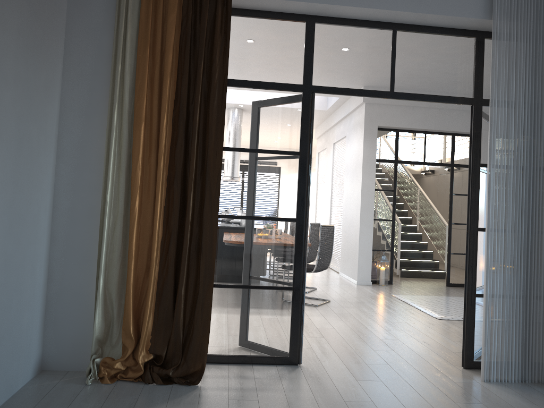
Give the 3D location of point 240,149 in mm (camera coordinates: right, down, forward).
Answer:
(-241, -325, 3590)

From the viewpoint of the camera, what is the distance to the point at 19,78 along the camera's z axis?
2626 millimetres

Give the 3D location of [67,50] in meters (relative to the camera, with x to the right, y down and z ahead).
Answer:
(-1.42, -0.98, 3.28)

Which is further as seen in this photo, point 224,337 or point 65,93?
point 224,337

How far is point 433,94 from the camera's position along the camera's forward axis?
376 cm

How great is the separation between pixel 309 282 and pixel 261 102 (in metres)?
4.80

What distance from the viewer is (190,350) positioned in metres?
3.07

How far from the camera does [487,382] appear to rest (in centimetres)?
341

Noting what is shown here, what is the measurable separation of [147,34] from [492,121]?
258 cm

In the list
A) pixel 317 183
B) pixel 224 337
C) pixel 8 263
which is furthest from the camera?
pixel 317 183

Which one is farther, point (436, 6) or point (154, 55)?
point (436, 6)

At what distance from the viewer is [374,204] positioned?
797 cm

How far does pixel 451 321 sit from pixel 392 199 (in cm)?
310

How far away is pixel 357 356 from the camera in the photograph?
389 cm

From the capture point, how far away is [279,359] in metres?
3.56

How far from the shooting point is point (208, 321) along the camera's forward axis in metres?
3.08

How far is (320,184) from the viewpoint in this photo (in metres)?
11.6

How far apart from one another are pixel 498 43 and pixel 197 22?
2.25 m

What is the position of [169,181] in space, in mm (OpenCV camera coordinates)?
(-703, -70, 3240)

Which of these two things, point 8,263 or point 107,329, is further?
point 107,329

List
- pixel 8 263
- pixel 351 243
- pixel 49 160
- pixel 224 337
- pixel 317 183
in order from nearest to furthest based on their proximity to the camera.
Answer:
pixel 8 263 < pixel 49 160 < pixel 224 337 < pixel 351 243 < pixel 317 183

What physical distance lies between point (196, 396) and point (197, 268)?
0.79 meters

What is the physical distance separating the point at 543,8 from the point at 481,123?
960 mm
